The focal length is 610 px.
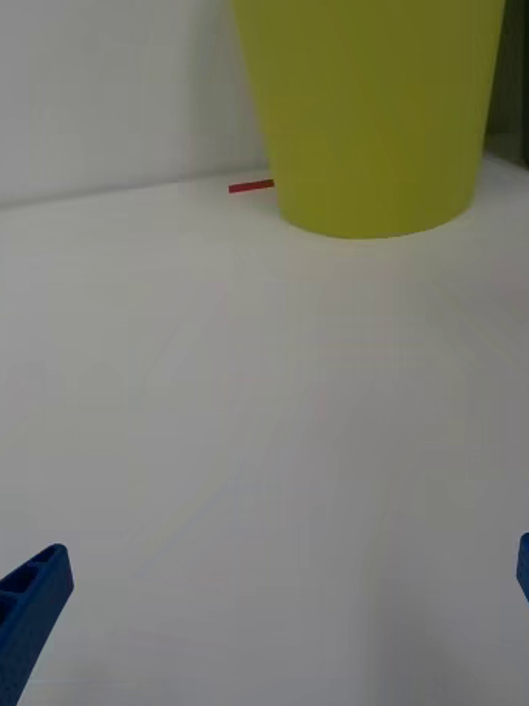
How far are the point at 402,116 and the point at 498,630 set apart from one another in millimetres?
310

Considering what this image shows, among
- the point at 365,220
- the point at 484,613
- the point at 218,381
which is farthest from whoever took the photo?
the point at 365,220

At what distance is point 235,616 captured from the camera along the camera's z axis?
21.2 cm

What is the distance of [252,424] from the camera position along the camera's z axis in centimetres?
29.5

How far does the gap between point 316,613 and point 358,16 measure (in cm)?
31.9

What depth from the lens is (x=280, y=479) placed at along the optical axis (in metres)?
0.26

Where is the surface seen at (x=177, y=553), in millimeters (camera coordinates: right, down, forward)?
(-34, 80, 239)

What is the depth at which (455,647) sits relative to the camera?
0.19 m

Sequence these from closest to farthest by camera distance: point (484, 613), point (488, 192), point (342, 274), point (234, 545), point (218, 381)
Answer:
point (484, 613), point (234, 545), point (218, 381), point (342, 274), point (488, 192)

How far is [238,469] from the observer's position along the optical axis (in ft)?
0.89

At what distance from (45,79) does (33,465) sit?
1.282ft

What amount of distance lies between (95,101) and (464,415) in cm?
44.7

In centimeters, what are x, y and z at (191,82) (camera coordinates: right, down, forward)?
(-6.4, -23.5, 54.6)

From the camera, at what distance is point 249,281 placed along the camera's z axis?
1.365 ft

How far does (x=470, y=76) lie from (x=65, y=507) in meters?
0.35

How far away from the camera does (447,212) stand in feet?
1.44

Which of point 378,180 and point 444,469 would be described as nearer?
point 444,469

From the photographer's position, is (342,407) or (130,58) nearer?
(342,407)

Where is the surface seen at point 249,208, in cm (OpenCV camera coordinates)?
(-1.2, -12.1, 51.9)

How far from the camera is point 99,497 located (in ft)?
0.89

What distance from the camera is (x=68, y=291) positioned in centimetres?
44.4

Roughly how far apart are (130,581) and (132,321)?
0.649 feet
